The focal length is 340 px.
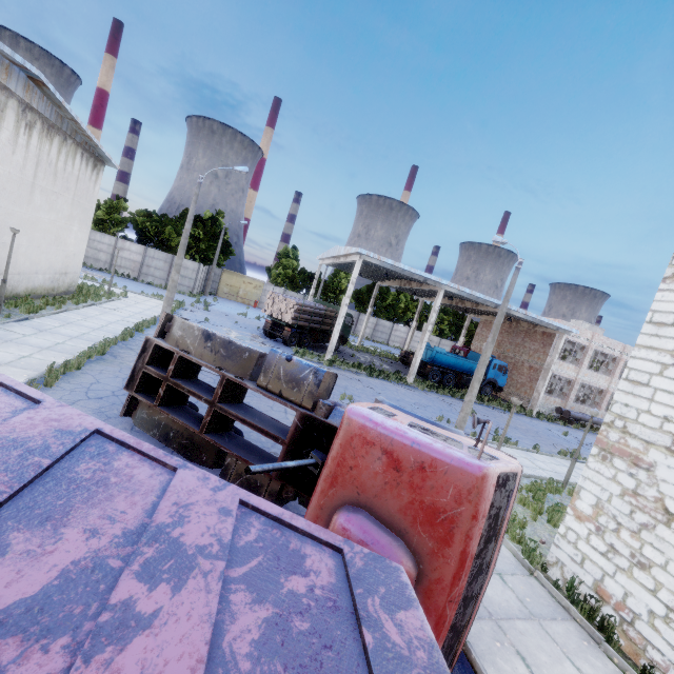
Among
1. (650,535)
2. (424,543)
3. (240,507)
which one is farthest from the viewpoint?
(650,535)

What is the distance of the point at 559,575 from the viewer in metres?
7.40

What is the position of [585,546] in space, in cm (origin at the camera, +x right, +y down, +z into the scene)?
(523, 441, 710)

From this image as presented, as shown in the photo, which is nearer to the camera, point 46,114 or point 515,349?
point 46,114

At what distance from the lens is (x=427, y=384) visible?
27594mm

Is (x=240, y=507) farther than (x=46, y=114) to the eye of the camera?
No

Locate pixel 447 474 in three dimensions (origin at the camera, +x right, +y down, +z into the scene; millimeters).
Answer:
(1166, 1456, 3570)

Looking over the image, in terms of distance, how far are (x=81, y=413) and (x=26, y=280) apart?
18617mm

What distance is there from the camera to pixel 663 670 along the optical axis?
18.3ft

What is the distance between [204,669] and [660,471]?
838 centimetres

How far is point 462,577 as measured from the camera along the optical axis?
11.6 feet

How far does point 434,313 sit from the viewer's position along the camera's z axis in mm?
25875

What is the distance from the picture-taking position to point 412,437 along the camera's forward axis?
3.80 meters

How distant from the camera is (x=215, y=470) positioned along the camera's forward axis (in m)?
7.59

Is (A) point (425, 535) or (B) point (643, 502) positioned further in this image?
(B) point (643, 502)

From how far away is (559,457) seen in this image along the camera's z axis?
59.6ft

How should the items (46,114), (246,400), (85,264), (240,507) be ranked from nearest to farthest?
(240,507) → (246,400) → (46,114) → (85,264)

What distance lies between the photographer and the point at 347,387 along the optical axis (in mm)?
18984

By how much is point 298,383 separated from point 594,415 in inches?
503

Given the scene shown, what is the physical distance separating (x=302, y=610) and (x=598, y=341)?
132 ft

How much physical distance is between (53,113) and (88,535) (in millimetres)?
19748

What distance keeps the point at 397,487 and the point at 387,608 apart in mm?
2191

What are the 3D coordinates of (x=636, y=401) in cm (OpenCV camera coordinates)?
(615, 133, 692)
